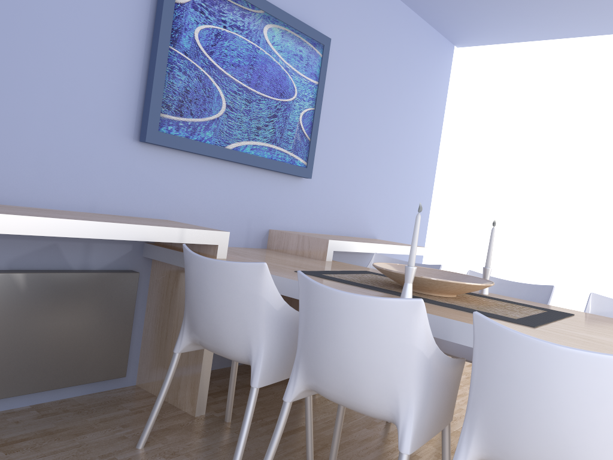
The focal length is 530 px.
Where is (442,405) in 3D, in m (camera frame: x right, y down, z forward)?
(0.40, 0.52, 1.58)

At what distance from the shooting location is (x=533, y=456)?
3.99ft

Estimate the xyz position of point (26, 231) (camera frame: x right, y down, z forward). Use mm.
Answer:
(-897, 5, 1702)

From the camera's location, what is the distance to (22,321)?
2106 mm

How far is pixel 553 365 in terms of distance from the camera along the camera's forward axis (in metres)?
1.15

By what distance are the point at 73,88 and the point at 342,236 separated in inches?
84.2

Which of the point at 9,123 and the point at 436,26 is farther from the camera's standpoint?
the point at 436,26

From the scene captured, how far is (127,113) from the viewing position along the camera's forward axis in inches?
95.6

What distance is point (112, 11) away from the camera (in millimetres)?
2310

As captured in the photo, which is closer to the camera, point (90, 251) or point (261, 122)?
point (90, 251)

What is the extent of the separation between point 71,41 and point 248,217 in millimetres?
1323

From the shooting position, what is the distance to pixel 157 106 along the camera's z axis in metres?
2.47

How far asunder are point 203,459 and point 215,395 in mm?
669

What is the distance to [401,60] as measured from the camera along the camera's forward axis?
13.9 feet

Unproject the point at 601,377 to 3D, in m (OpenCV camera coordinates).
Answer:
(0.61, 0.31, 1.10)

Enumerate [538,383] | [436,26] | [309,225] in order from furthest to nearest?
1. [436,26]
2. [309,225]
3. [538,383]

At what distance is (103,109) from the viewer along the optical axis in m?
2.34

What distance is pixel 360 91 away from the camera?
12.6 ft

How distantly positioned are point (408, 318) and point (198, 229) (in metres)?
1.15

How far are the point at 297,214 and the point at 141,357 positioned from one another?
4.42 feet

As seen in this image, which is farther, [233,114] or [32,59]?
[233,114]

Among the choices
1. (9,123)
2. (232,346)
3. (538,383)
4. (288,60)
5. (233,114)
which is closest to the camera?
(538,383)

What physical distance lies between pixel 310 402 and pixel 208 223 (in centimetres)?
122
